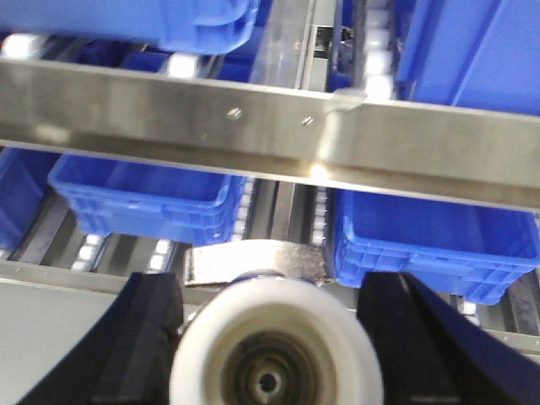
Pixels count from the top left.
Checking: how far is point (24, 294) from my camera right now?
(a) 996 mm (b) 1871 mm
(a)
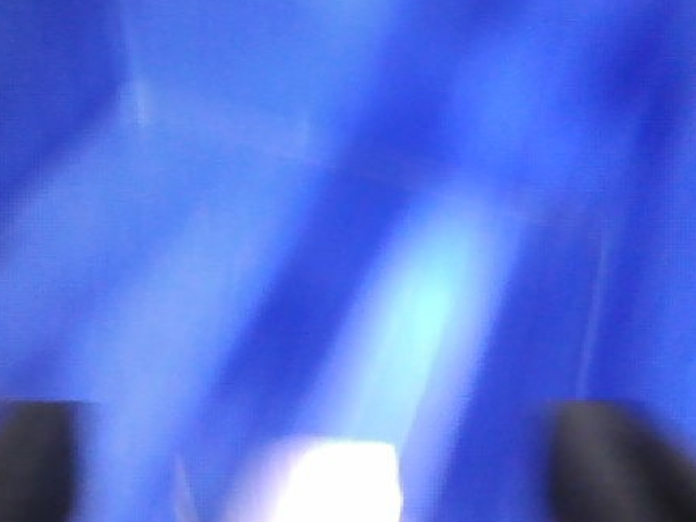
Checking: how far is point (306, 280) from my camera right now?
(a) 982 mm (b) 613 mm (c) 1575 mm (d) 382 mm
(d)
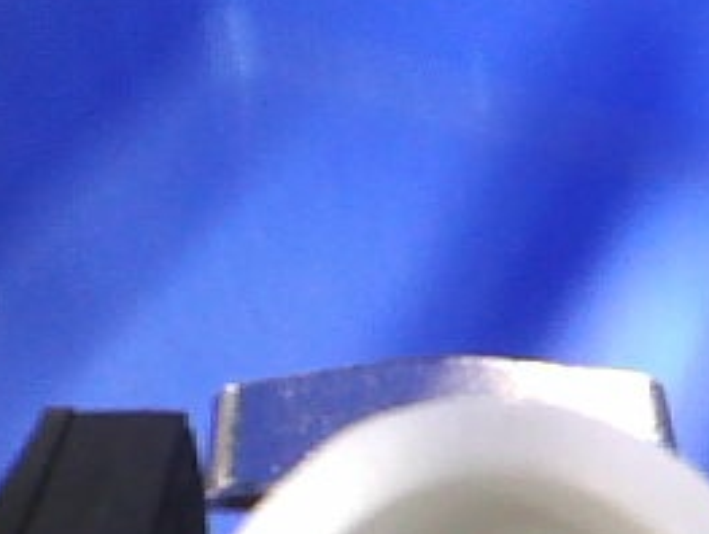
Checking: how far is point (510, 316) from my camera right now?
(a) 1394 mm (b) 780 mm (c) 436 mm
(c)
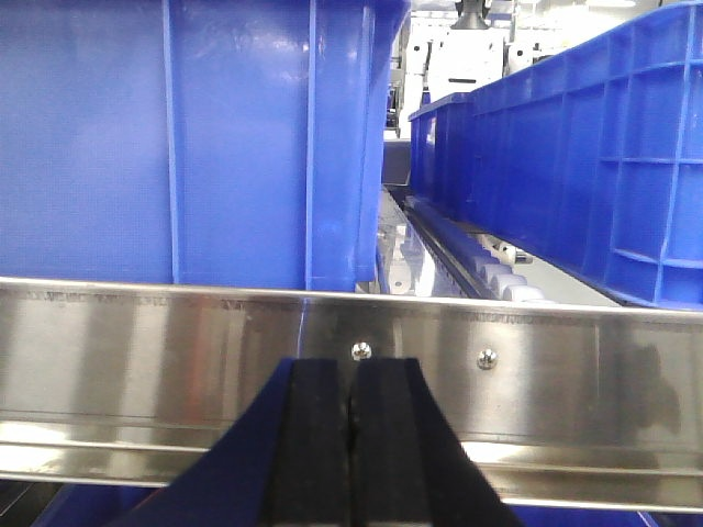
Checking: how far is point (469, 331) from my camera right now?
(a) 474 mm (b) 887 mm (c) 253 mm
(c)
